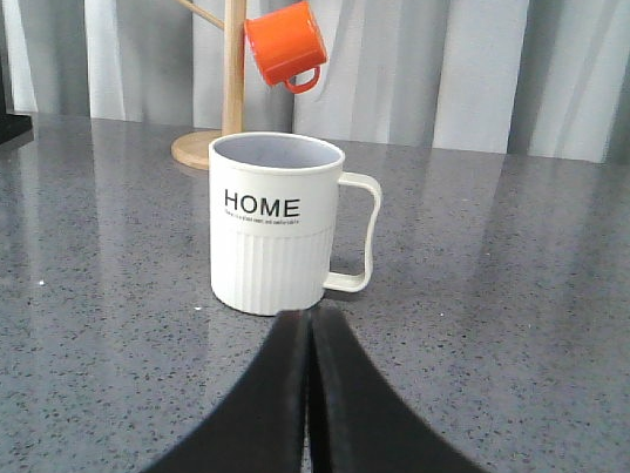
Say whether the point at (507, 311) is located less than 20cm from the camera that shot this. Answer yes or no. no
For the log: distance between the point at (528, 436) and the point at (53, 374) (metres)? 0.235m
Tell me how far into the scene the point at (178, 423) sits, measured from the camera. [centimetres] 27.3cm
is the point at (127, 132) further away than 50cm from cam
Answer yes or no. yes
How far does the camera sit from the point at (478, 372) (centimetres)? 32.3cm
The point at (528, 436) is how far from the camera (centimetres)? 28.2cm
